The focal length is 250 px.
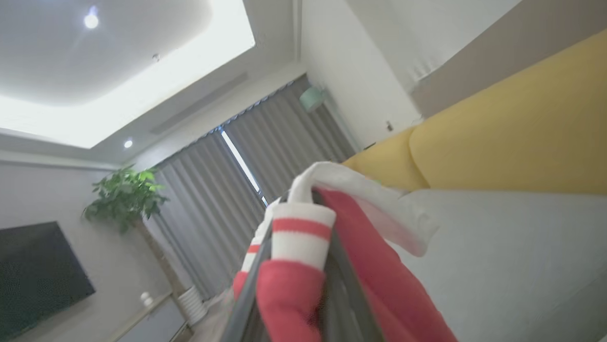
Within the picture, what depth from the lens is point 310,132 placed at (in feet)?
12.092

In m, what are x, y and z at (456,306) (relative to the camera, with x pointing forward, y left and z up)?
(0.531, -0.334, -0.296)

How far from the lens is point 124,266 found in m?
2.532

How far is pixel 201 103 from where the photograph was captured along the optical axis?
3487mm

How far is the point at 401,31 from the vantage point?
70.01 inches

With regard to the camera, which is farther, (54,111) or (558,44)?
(54,111)

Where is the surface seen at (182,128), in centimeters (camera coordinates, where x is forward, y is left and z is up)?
(359.6, 174.3, 61.9)

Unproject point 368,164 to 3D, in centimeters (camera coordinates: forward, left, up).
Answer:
(230.7, -59.4, 6.3)

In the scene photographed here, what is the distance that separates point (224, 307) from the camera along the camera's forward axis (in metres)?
2.661

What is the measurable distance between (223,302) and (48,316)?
1.687 metres

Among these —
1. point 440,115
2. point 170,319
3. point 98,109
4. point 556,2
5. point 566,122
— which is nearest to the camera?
point 566,122

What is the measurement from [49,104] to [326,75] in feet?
9.004

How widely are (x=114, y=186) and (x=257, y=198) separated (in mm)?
1704

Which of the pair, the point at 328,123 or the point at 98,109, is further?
the point at 328,123

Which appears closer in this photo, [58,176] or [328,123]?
[58,176]

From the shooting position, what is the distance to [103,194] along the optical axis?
8.870ft

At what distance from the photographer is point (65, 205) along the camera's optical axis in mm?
2289

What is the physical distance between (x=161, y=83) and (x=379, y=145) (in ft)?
7.768

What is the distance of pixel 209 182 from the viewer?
3.586 metres

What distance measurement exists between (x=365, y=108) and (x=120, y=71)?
2.358m

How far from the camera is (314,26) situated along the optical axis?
8.369 ft

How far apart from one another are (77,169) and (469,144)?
3.618 metres

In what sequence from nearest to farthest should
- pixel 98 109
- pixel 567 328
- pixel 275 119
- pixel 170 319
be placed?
pixel 567 328, pixel 170 319, pixel 98 109, pixel 275 119
